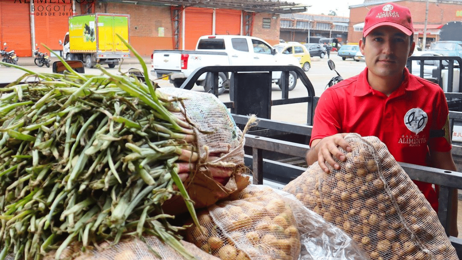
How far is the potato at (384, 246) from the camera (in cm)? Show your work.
Edges: (376, 245), (391, 245)
Real span ≈ 5.5 cm
Span in pixels = 391 - 376 = 15 px
Focal length ≈ 460 px
Distance = focal length · real span / span in pixels = 460 · 5.5 / 15 = 168.7 cm
